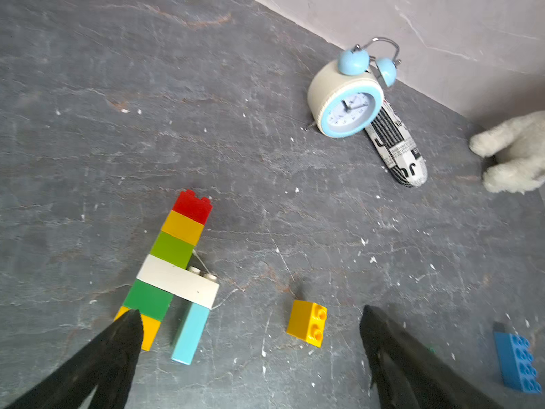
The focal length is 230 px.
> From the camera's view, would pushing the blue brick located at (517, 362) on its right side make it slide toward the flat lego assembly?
Yes
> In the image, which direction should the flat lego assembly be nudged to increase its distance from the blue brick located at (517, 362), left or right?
Left
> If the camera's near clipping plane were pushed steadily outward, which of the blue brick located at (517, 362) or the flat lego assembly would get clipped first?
The flat lego assembly
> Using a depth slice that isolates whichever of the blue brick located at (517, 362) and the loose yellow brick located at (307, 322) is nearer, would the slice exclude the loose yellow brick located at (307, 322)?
No
